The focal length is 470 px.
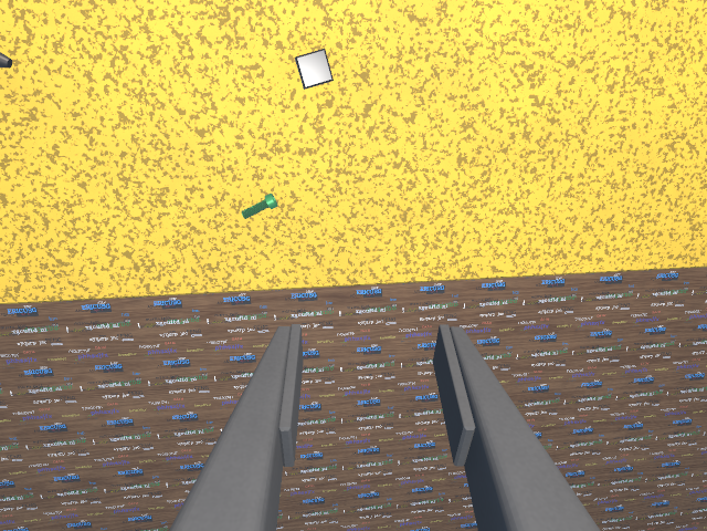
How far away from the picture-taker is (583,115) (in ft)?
1.339

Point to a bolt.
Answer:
(261, 206)

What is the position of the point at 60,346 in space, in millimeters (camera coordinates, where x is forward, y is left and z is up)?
(1384, 857, -237)

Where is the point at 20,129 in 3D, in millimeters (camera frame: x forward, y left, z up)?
(360, 253, 103)

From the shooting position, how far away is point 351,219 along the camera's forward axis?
414 mm

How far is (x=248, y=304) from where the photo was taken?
4.628ft

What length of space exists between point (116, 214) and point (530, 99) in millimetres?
357

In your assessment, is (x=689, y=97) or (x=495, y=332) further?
(x=495, y=332)

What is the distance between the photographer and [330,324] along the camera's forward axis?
4.807ft

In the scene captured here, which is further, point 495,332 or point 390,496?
point 390,496

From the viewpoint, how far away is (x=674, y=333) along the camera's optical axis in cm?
163.3

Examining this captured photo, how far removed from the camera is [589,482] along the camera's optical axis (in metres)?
1.819

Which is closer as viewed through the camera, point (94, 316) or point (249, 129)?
point (249, 129)

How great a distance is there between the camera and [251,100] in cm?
37.2

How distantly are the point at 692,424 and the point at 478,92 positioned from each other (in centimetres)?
196.3

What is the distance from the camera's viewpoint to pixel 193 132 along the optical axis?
375mm

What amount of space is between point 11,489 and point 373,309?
51.28 inches

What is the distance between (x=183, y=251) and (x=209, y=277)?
0.031 meters

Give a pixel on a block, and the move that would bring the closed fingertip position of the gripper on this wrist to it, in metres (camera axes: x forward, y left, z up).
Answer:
[314, 69], offset (0.238, 0.033, 0.163)
